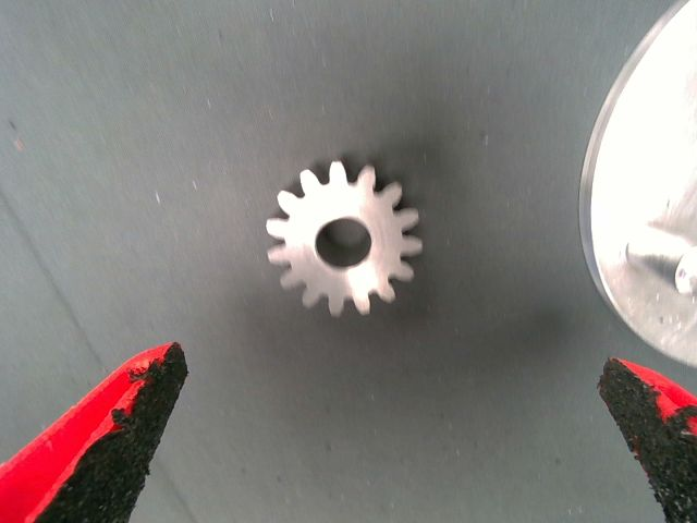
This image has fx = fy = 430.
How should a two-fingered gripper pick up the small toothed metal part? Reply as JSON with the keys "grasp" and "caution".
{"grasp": "close the fingers on opposite sides of its outer rim", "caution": "grip gently so the teeth don't slip or get damaged"}
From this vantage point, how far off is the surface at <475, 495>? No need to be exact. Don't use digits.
seven inches
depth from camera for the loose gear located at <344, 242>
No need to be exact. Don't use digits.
five inches
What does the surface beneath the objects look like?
A flat, dark grey surface
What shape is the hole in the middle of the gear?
Round
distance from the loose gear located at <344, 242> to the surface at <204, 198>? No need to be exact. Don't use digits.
two inches
